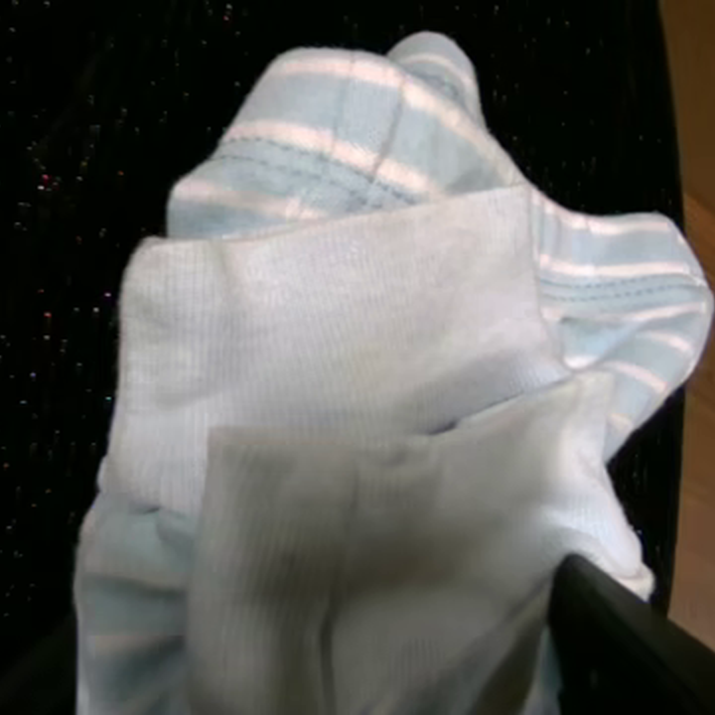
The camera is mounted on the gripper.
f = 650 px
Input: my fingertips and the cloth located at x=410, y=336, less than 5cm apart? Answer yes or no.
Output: Yes
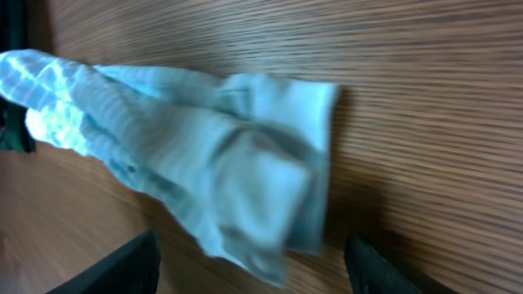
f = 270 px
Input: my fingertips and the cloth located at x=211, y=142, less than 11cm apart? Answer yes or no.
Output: Yes
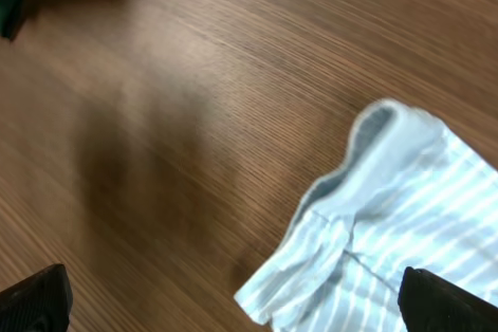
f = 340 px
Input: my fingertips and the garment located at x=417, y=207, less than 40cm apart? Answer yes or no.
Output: Yes
